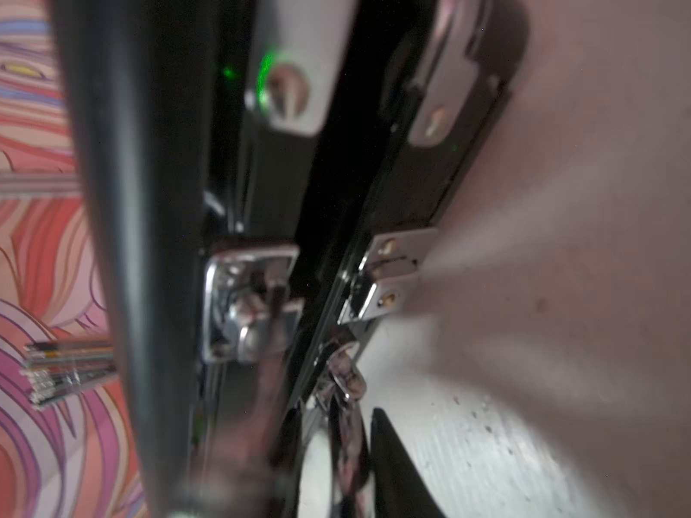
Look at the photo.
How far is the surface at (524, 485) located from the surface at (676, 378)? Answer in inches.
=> 2.0 in.
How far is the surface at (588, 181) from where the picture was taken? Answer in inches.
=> 2.7 in.
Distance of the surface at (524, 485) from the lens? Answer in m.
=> 0.091 m.
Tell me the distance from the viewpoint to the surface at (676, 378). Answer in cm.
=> 6.4 cm.
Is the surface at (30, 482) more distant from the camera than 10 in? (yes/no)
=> Yes.
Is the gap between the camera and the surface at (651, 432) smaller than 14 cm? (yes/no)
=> Yes.
